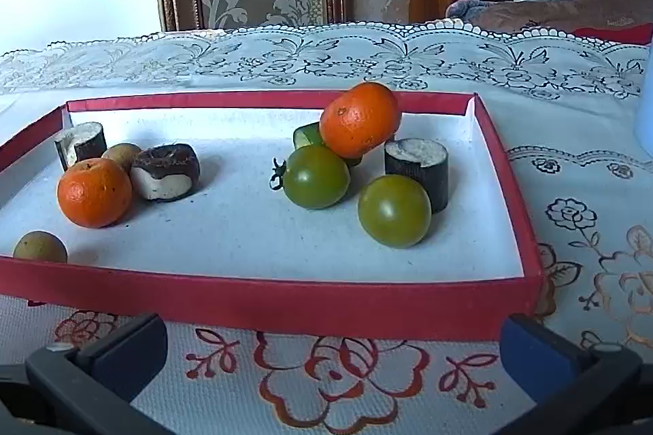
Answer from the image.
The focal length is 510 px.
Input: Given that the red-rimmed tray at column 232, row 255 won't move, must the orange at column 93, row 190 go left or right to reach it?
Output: Right
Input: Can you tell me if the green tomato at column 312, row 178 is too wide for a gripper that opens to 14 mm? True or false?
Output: True
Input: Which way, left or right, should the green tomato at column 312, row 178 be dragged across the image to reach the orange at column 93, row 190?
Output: Left
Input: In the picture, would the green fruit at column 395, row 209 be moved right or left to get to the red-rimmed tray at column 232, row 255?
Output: Left
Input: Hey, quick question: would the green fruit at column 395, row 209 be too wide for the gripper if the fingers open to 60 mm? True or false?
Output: False
